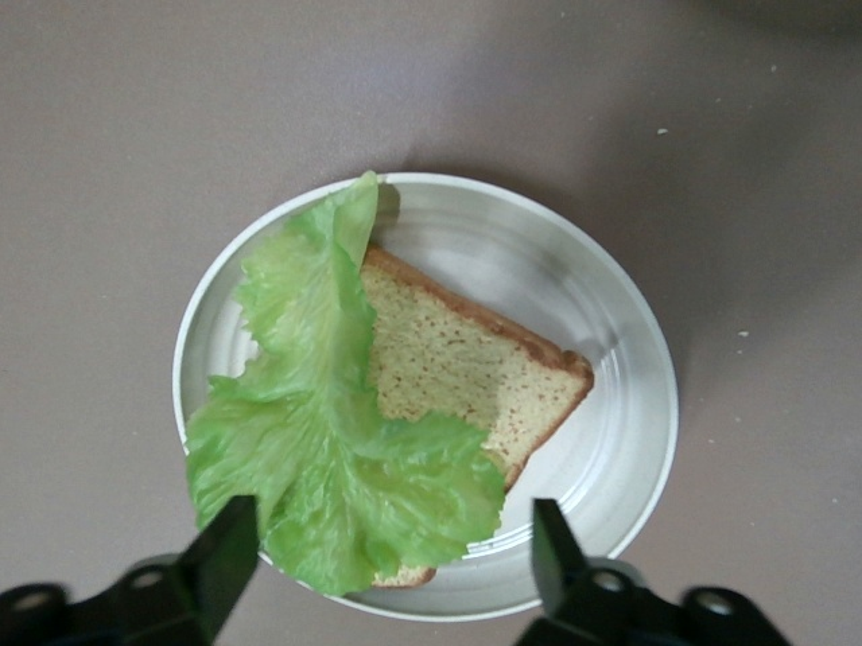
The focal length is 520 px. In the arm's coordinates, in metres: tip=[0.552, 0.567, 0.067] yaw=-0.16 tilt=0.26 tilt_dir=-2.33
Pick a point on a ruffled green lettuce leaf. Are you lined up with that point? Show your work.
Ruffled green lettuce leaf: pixel (329, 464)
Where the gripper would land: (419, 452)
Offset right in the picture ≈ -0.034 m
Offset up in the picture ≈ -0.007 m
Picture right, in the arm's axes = (cos(yaw), sin(yaw)) = (cos(-0.16), sin(-0.16)) = (0.987, -0.159)
Picture up, in the arm's axes = (-sin(yaw), cos(yaw)) = (0.159, 0.987)
Move = offset right × picture right + offset up × picture up = -0.034 × (0.987, -0.159) + (-0.007) × (0.159, 0.987) = (-0.035, -0.002) m
Goal = tip + move = (0.552, 0.567) + (-0.035, -0.002) = (0.517, 0.565) m
Length of the move = √((-0.035)² + (-0.002)²) = 0.035 m
Lined up (within 0.02 m)? 0.035 ≥ 0.02, so no
